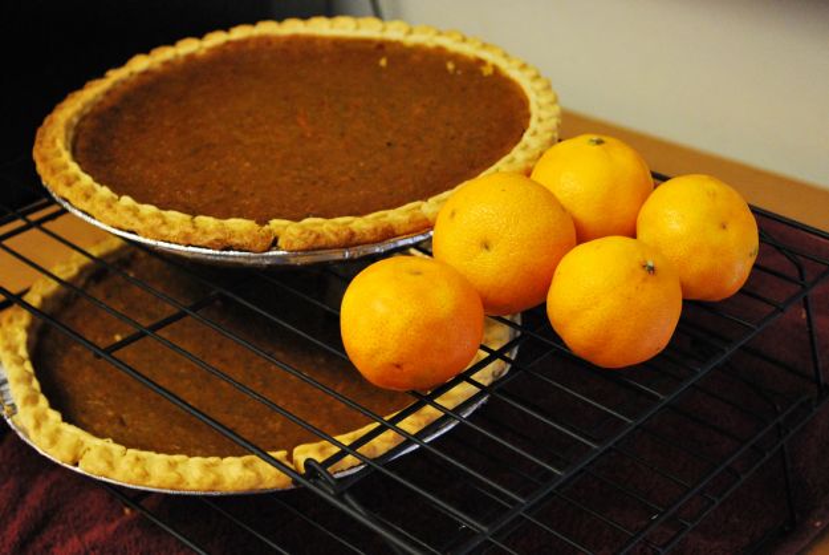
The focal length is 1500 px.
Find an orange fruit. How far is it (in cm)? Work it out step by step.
Pixel: (410, 323)
Endpoints: (340, 320), (483, 324)
Apparent span = √((483 - 340)² + (324 - 320)²) = 143 px
Physical span ≈ 5.5 cm
Distance from the camera = focal length · physical span / apparent span = 1500 · 5.5 / 143 = 57.7 cm
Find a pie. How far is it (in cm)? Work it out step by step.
Pixel: (296, 133)
Endpoints: (37, 161), (559, 109)
Apparent span = √((559 - 37)² + (161 - 109)²) = 525 px
Physical span ≈ 26.7 cm
Distance from the camera = focal length · physical span / apparent span = 1500 · 26.7 / 525 = 76.3 cm
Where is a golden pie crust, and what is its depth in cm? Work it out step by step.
Pixel: (280, 229)
Endpoints: (45, 181), (559, 109)
Apparent span = √((559 - 45)² + (181 - 109)²) = 519 px
Physical span ≈ 24.5 cm
Distance from the camera = focal length · physical span / apparent span = 1500 · 24.5 / 519 = 70.8 cm
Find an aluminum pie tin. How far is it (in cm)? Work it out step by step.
Pixel: (248, 255)
Endpoints: (55, 199), (426, 239)
Apparent span = √((426 - 55)² + (239 - 199)²) = 373 px
Physical span ≈ 16.7 cm
Distance from the camera = focal length · physical span / apparent span = 1500 · 16.7 / 373 = 67.2 cm
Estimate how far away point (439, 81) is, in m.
0.81
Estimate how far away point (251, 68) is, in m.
0.84
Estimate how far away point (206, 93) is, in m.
0.81
